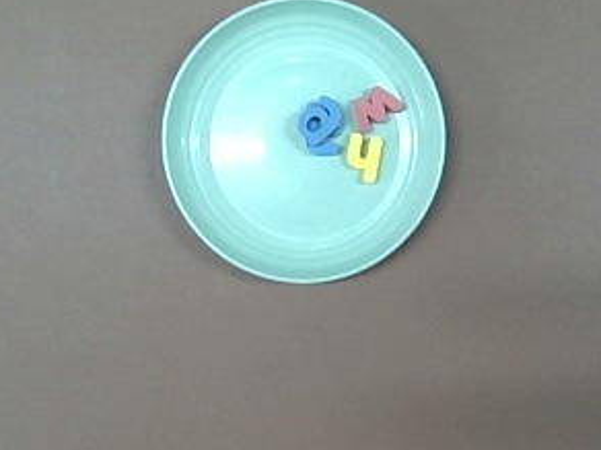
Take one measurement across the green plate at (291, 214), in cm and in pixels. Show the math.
Actual span ≈ 19.9 cm
Edge pixels: (163, 139), (445, 139)
Span in the image = 445 - 163 = 282 px
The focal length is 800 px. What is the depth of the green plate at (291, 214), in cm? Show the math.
Depth = focal length × actual span / span in the image = 800 × 19.9 / 282 = 56.5 cm
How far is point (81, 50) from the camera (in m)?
0.578
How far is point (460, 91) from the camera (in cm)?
57.9
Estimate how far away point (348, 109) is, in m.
0.575
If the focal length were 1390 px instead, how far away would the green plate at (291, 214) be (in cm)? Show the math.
Depth = focal length × actual span / span in the image = 1390 × 19.9 / 282 = 98.1 cm
